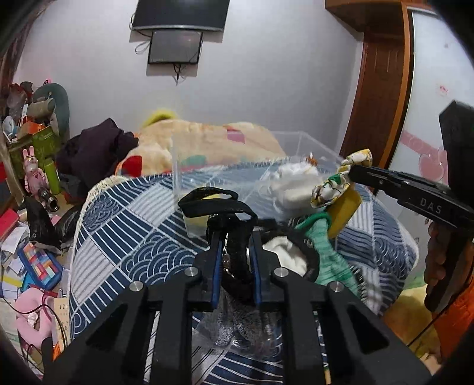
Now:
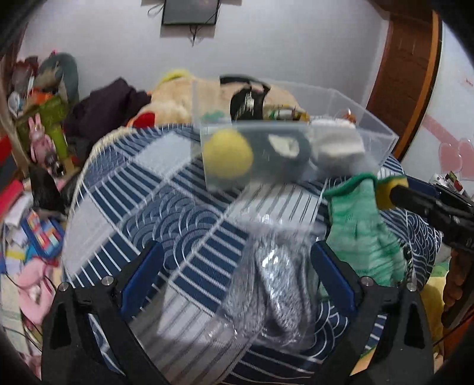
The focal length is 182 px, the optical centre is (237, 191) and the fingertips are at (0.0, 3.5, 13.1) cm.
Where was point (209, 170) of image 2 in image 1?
[188, 220]
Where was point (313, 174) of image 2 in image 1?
[278, 216]
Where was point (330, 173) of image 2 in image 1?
[294, 214]
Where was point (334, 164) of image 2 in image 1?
[297, 206]
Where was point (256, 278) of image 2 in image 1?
[225, 302]
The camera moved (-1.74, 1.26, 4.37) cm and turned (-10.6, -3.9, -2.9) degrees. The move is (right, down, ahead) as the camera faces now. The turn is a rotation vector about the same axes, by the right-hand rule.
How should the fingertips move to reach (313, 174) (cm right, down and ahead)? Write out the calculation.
Match in image 1: (278, 216)
Lens distortion: too large to triangulate
Estimated depth ~ 19.5 cm
Right of the camera ~ 8.7 cm
Down from the camera ~ -2.0 cm
Offset = (right, down, depth) - fingertips = (8.7, -2.0, 19.5) - (0.0, 3.5, 13.1) = (8.7, -5.5, 6.4) cm
If I closed now, would that point be between the fingertips? no
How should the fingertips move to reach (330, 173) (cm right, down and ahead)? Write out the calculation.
Match in image 1: (294, 214)
Lens distortion: too large to triangulate
Estimated depth ~ 20.0 cm
Right of the camera ~ 11.3 cm
Down from the camera ~ -2.2 cm
Offset = (right, down, depth) - fingertips = (11.3, -2.2, 20.0) - (0.0, 3.5, 13.1) = (11.3, -5.7, 6.9) cm
If I closed now, would that point be between the fingertips? no
